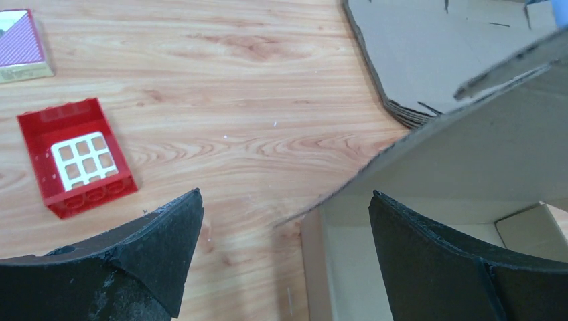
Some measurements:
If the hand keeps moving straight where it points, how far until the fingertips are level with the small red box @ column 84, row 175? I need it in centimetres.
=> That'd be 7.9 centimetres.
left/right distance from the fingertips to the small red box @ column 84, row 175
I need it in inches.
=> It's 7.5 inches to the left.
